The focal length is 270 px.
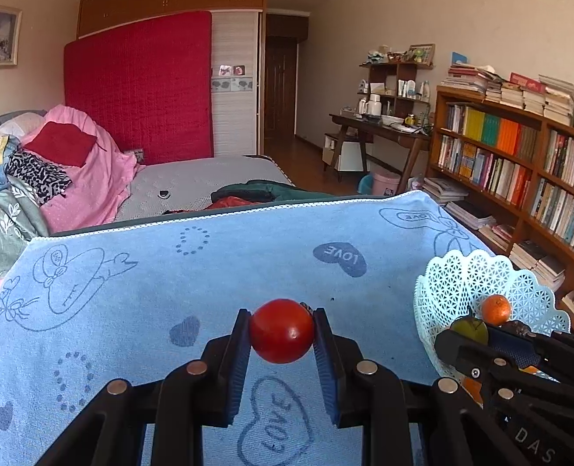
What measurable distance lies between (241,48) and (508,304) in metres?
3.39

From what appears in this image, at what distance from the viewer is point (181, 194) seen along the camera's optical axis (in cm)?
138.7

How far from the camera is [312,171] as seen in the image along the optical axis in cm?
313.1

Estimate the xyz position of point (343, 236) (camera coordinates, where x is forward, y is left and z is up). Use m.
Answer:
(0.397, -0.084, -0.004)

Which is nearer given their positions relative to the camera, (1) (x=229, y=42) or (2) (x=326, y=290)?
(2) (x=326, y=290)

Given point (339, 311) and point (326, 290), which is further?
point (326, 290)

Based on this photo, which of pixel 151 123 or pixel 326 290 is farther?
pixel 151 123

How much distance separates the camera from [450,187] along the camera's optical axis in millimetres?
1527

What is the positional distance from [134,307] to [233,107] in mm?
3150

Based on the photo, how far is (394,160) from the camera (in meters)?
2.34

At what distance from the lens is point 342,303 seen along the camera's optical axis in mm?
280

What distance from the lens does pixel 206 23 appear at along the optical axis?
82.79 inches

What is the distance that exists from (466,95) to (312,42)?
3692mm

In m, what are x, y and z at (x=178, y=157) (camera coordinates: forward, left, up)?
(2.691, 1.176, 0.835)

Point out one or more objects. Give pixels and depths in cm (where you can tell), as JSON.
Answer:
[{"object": "red tomato", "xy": [282, 330], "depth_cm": 10.1}, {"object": "desk", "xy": [379, 129], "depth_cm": 178.1}, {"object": "bookshelf", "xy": [547, 178]}, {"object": "blue towel", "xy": [197, 283], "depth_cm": 29.3}]

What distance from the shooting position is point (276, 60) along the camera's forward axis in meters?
4.53

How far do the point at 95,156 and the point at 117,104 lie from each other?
1483 millimetres

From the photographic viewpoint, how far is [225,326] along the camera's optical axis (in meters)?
0.24
